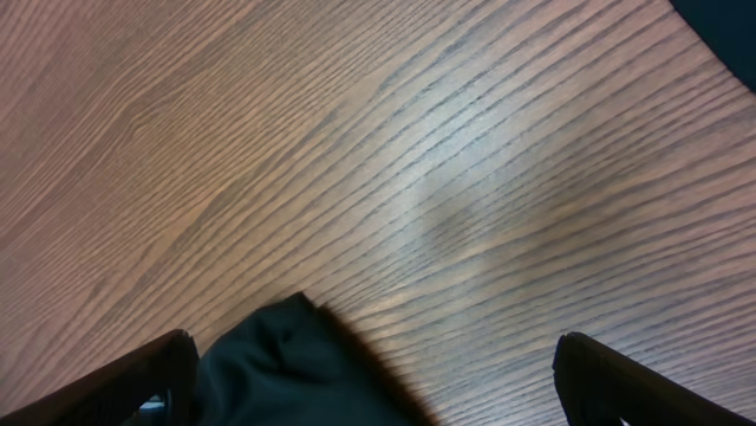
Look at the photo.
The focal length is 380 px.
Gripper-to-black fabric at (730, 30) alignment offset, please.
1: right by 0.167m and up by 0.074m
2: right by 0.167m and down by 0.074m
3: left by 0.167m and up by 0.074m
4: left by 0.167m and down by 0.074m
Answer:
1
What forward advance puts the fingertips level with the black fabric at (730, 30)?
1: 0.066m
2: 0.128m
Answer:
2
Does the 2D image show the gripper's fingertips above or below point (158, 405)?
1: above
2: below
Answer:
1
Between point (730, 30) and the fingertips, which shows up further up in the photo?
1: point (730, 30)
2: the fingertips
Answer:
1
